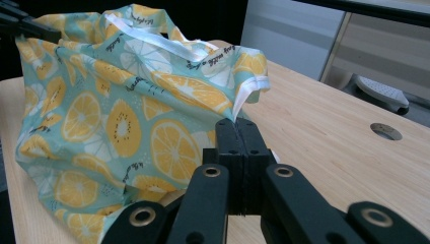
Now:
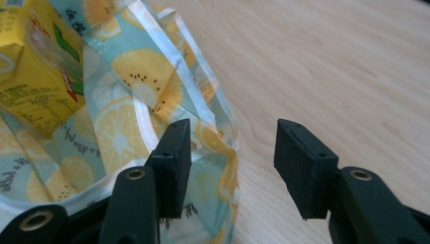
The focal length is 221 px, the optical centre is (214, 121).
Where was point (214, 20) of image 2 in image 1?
hidden
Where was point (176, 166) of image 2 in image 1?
on the gripper
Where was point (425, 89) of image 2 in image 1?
[357, 144]
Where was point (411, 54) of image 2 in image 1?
[348, 124]
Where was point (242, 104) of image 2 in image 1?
hidden
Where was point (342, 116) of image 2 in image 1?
[304, 155]
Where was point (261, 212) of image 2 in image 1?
hidden
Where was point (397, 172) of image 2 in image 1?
[340, 188]
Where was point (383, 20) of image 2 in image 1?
[330, 104]
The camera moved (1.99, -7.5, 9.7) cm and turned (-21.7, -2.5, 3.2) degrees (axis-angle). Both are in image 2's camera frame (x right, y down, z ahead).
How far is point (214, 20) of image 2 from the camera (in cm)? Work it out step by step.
Match in image 1: hidden, so can't triangulate
Depth ≈ 29.6 cm
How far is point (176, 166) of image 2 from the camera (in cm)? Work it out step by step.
Match in image 1: it moves with the camera, so can't triangulate
Depth ≈ 7.3 cm
